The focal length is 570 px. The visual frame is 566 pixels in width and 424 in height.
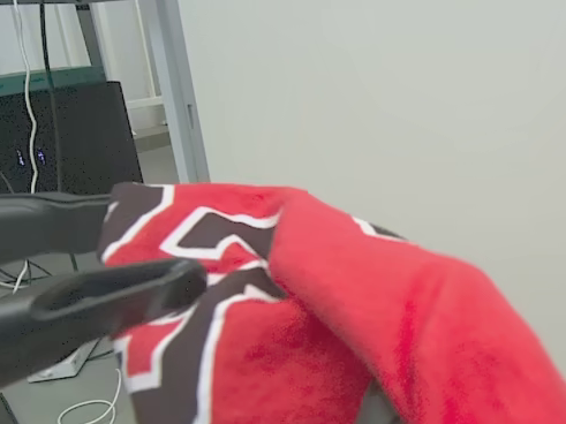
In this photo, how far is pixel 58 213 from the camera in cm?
15.3

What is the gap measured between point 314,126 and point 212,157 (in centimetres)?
19.6

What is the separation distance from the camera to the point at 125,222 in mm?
146

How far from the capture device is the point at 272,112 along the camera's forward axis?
0.805m

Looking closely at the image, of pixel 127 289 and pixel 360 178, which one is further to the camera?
pixel 360 178

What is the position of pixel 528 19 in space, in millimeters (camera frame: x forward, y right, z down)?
(555, 246, -201)

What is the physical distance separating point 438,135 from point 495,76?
0.097 m

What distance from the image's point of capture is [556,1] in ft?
1.750

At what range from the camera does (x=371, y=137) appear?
718 millimetres

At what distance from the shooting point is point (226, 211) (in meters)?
0.143

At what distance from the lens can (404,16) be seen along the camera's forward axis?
0.643m

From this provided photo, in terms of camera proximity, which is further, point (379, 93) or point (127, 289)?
point (379, 93)

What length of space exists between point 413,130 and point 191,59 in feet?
1.137

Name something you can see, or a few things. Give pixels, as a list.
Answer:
- cloth (455, 346)

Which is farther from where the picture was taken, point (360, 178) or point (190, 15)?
point (190, 15)

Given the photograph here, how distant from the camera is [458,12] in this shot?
23.69 inches

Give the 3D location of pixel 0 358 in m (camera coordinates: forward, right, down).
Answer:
(0.105, -0.045, 0.024)

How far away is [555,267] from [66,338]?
2.003 feet
